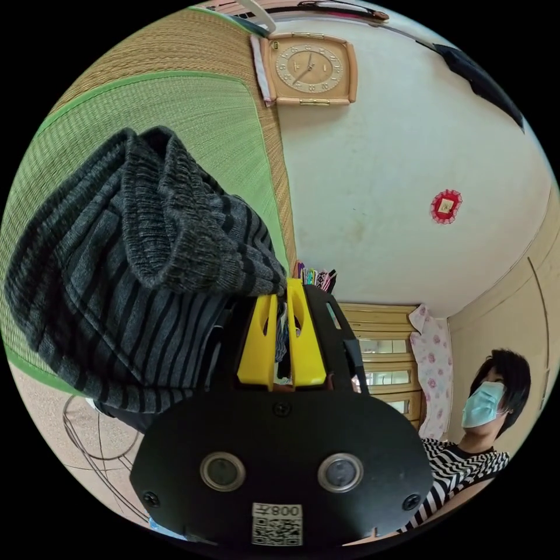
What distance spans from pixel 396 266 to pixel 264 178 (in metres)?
1.19

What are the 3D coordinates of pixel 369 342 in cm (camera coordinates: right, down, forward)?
(94.9, 63.0, 160.0)

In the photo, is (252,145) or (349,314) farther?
(349,314)

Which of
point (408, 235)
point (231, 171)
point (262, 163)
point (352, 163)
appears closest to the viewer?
point (231, 171)

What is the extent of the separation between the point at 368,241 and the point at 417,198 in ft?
1.39

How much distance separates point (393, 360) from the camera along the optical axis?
4.692 ft

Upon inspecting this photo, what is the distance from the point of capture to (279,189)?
62.0cm

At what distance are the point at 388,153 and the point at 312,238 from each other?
691 mm

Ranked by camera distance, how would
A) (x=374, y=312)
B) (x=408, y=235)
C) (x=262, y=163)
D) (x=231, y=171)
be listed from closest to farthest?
(x=231, y=171) → (x=262, y=163) → (x=408, y=235) → (x=374, y=312)

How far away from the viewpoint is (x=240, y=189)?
1.082ft

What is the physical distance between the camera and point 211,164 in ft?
0.72

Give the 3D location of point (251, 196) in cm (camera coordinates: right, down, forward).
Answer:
(-8.4, -23.1, 38.8)

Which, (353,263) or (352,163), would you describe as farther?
(353,263)

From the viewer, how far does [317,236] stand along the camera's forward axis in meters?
1.05

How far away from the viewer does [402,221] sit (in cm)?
77.8

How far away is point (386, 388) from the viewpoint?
1.33 meters

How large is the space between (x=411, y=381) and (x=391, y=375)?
268 mm

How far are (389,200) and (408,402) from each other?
1.96m

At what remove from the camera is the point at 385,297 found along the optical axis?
61.55 inches

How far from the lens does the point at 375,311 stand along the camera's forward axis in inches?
66.54

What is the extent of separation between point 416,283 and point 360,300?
0.64 meters

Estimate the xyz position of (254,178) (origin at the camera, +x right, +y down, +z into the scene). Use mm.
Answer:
(-79, -291, 390)

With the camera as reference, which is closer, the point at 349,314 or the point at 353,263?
the point at 353,263
